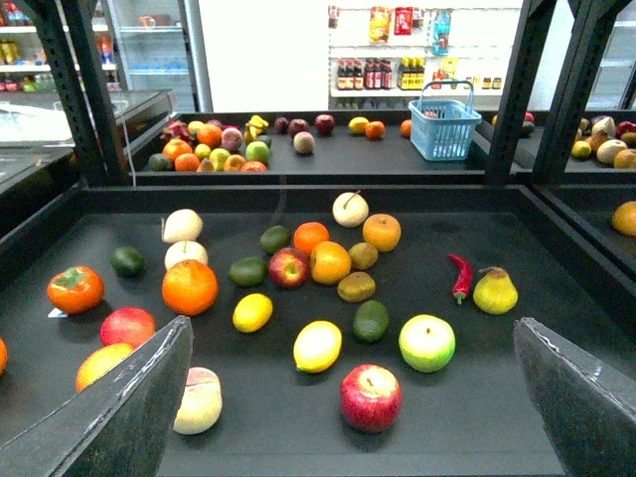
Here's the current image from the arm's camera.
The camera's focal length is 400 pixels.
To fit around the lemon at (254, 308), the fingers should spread 73 mm.
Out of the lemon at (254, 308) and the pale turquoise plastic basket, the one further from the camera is the pale turquoise plastic basket.
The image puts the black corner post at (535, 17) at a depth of 885 mm.
